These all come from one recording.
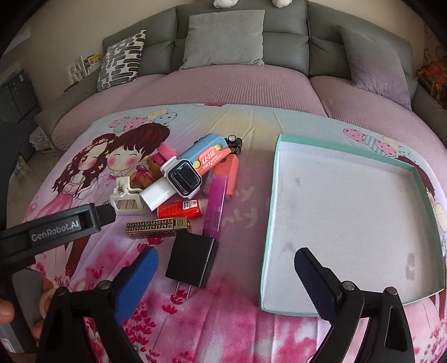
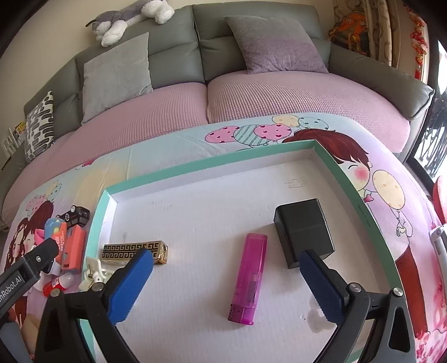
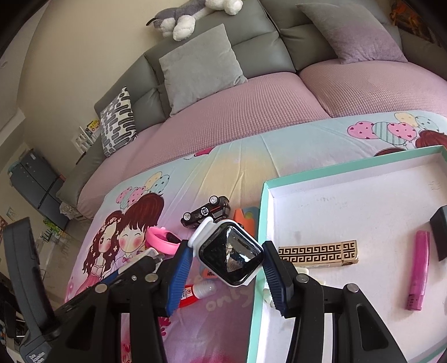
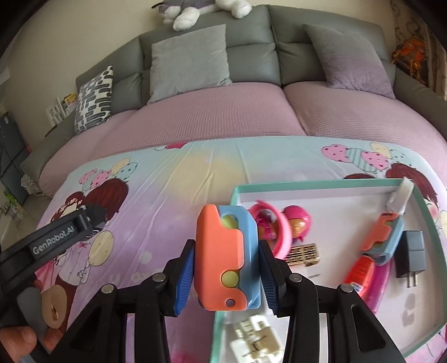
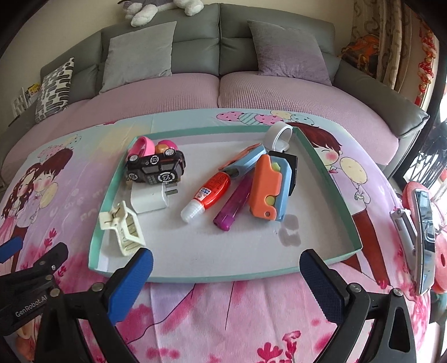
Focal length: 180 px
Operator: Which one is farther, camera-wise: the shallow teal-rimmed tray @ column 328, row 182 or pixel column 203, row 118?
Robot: pixel column 203, row 118
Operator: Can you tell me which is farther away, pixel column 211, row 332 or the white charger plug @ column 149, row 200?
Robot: white charger plug @ column 149, row 200
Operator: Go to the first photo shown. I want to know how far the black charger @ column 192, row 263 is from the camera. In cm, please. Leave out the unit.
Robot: 15.4
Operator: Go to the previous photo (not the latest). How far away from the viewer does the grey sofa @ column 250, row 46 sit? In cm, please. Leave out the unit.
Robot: 71.2
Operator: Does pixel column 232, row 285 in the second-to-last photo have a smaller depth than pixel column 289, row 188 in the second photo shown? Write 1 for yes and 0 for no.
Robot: 1
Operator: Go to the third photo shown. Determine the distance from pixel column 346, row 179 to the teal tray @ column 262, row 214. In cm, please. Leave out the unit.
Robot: 11.6
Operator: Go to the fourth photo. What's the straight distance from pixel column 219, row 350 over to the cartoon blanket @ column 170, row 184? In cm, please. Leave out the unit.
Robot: 25.0
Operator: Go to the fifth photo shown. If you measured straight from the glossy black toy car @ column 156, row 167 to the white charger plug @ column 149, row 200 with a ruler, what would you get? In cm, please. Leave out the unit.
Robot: 4.0
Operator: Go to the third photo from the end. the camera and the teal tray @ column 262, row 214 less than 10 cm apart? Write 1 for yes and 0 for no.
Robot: 0
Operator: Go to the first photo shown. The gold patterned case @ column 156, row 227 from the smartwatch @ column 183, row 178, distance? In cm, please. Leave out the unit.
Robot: 6.6
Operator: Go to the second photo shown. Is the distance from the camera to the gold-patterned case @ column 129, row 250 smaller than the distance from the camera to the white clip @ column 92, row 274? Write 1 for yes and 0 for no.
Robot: 0
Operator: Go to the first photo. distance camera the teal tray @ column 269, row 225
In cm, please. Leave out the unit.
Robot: 16.6
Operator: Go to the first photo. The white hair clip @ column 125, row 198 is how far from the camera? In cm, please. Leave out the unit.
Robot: 20.9
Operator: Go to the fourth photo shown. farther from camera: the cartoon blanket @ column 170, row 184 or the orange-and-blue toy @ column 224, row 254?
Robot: cartoon blanket
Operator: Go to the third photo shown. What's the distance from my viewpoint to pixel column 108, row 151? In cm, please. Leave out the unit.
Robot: 108.9
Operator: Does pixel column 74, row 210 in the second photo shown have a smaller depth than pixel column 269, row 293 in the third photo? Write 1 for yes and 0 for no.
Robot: 0
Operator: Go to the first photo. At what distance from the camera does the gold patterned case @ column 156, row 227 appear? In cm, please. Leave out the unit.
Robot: 18.9
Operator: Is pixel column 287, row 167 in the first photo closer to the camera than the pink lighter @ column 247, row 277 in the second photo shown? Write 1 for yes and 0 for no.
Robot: 0
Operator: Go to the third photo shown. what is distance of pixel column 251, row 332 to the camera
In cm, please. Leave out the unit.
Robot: 10.6
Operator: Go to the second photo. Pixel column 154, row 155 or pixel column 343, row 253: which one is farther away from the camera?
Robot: pixel column 154, row 155
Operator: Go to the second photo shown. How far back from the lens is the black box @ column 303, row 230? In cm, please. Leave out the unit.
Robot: 12.8
